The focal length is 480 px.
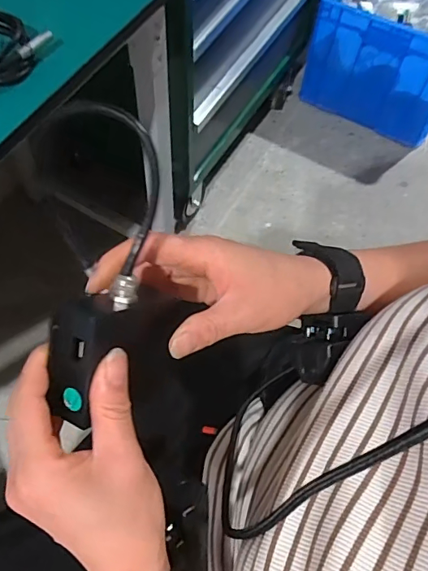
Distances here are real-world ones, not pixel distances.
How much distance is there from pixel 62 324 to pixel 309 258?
0.181m

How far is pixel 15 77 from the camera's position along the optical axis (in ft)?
1.720

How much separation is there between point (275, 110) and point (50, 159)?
74.5cm

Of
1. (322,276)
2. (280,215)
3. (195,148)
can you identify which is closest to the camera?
(322,276)

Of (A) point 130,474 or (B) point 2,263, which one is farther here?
(B) point 2,263

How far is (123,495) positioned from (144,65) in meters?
0.721

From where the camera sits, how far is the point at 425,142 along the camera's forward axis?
5.083ft

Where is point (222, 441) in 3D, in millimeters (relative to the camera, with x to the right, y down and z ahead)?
(7, 143, 426)

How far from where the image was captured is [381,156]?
153.8cm

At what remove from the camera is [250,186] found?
4.756 ft

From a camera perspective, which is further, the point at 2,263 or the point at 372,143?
the point at 372,143

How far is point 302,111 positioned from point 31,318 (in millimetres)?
1069

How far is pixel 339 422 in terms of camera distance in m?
0.257

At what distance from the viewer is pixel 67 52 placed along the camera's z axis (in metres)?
0.765

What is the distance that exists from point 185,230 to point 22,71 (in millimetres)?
845

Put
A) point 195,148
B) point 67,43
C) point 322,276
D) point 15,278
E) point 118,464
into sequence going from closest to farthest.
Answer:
point 118,464
point 322,276
point 67,43
point 15,278
point 195,148

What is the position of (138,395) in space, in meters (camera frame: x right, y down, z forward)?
(-0.088, 0.128, 0.535)

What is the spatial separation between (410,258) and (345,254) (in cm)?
6.3

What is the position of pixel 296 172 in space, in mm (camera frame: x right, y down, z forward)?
(236, -324, 1501)

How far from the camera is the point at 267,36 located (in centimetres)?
135.1

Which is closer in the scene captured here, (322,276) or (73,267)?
(322,276)

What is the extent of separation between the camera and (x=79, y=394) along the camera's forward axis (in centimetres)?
24.5

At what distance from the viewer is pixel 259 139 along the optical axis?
156.2 centimetres
